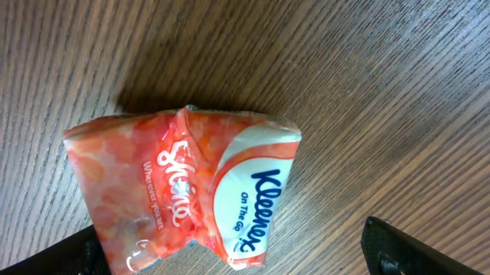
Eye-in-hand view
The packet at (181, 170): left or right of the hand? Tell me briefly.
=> For the packet at (181, 170), it's left.
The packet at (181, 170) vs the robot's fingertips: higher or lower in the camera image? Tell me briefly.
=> The packet at (181, 170) is higher in the camera image.
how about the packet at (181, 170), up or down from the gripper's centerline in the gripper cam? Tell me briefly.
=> I'd say up.
